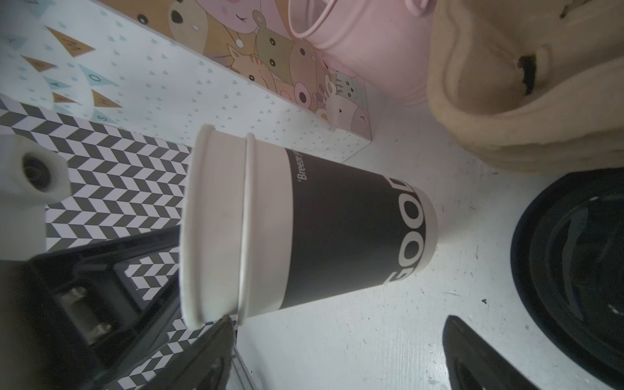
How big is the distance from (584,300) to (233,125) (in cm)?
23.2

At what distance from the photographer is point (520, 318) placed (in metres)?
0.128

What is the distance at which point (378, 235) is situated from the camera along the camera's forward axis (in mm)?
106

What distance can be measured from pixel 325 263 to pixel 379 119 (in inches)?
7.02

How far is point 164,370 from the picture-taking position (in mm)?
64

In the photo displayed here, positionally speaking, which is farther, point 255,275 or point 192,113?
point 192,113

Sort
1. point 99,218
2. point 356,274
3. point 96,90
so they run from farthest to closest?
point 99,218
point 96,90
point 356,274

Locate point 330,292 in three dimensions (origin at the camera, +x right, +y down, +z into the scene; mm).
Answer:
(0, 40, 104)

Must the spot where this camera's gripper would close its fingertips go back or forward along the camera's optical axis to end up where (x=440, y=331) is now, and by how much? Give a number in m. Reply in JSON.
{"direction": "forward", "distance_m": 0.070}

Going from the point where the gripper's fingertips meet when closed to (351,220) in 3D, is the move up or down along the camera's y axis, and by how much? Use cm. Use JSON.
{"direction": "up", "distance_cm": 4.3}

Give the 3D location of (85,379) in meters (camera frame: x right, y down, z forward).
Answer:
(-0.115, 0.077, 0.103)

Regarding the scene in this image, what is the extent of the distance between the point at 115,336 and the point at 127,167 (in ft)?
1.678

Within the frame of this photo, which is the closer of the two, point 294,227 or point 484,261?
point 294,227

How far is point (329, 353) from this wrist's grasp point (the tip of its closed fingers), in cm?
21.1

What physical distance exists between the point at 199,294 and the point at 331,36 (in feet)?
0.483

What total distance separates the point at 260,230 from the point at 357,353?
213mm

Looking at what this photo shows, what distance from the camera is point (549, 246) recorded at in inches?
3.91

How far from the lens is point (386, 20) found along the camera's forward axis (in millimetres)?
135

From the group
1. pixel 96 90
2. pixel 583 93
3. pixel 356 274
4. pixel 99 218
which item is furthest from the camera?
pixel 99 218

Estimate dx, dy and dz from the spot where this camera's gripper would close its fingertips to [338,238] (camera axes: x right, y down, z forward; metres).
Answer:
(0.005, -0.036, 0.000)

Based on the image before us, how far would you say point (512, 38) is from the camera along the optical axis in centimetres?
10.4

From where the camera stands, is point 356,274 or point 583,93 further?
point 356,274

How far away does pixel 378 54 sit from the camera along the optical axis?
15.1cm

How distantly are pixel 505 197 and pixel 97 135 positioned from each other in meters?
0.682

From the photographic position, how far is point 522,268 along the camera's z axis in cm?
11.2

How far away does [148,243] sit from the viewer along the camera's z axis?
5.44 inches

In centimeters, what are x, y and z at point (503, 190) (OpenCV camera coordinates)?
(11.0, -0.8, 14.0)
